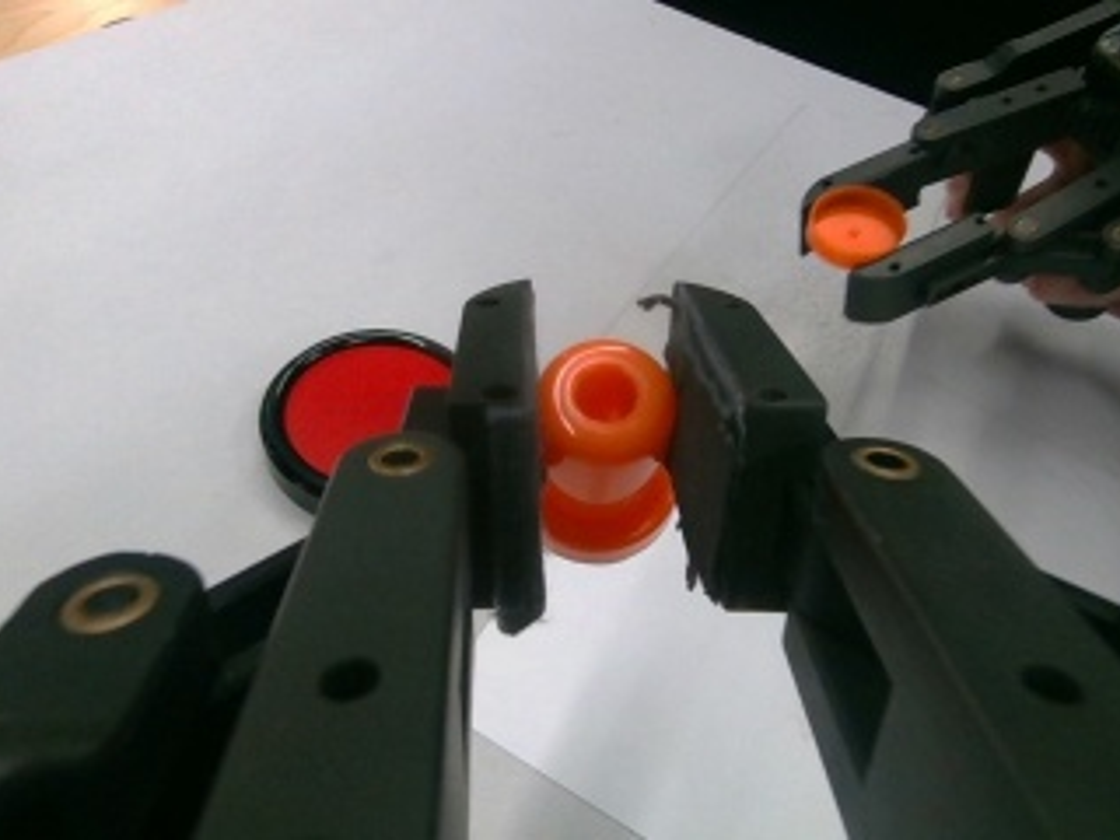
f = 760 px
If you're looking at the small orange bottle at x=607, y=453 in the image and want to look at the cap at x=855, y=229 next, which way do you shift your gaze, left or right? right
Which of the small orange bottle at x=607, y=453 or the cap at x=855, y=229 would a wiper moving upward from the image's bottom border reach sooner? the small orange bottle
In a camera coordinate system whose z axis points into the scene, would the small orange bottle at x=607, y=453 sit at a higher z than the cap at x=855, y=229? no
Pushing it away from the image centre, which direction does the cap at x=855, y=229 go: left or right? right
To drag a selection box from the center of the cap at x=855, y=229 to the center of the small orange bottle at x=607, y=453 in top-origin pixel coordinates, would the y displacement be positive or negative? positive
